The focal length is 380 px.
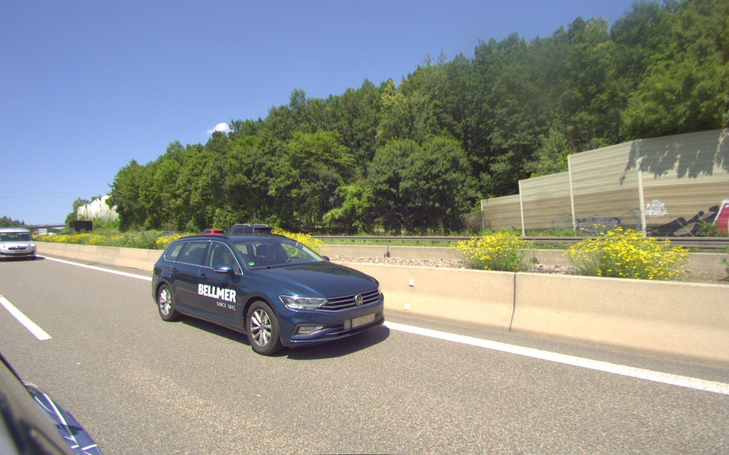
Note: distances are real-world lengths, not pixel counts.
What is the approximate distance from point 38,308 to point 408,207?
2950 cm

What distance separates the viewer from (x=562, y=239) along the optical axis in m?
21.3

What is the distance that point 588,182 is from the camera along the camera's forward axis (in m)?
23.4

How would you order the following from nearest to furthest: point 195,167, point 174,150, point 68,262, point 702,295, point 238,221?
point 702,295
point 68,262
point 238,221
point 195,167
point 174,150

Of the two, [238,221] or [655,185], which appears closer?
[655,185]

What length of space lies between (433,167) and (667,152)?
1423 cm

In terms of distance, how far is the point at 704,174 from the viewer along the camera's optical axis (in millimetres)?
19097

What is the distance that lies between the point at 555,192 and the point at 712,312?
77.5 ft

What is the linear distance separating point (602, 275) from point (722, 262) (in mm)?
1771

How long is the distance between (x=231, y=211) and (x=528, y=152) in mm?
38568

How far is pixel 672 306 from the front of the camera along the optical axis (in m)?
4.29

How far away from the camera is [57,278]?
13.2 metres

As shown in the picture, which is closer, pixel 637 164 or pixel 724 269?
pixel 724 269

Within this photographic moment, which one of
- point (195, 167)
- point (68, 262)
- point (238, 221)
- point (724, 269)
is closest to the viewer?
point (724, 269)

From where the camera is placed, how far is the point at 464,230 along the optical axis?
1267 inches

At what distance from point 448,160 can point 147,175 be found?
67.1m

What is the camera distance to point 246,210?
165 feet

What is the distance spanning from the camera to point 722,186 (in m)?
18.7

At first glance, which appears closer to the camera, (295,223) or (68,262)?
(68,262)

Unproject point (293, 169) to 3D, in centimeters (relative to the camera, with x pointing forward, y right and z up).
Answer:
(4242, -729, 620)

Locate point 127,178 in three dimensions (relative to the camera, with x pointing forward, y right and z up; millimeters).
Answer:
(78303, -47934, 9565)

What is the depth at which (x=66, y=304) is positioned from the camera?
8.13 metres

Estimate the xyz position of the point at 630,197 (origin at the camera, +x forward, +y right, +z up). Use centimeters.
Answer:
(2139, 1537, 158)
